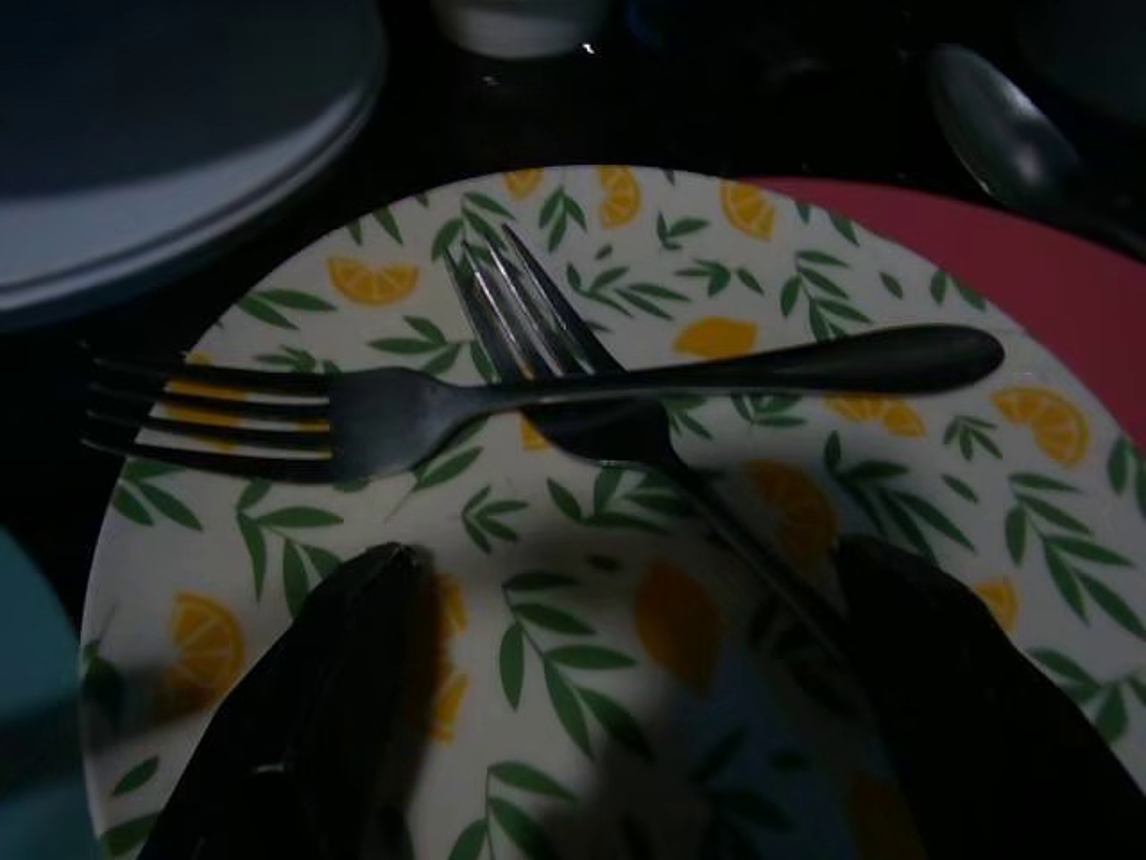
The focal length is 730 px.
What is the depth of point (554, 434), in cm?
12.8
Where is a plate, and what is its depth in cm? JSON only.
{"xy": [622, 706], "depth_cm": 10.4}
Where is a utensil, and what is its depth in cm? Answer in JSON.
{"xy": [384, 420], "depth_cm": 12.7}
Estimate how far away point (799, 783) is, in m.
0.10
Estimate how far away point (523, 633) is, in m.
0.11
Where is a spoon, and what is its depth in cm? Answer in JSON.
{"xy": [1000, 135], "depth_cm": 22.1}
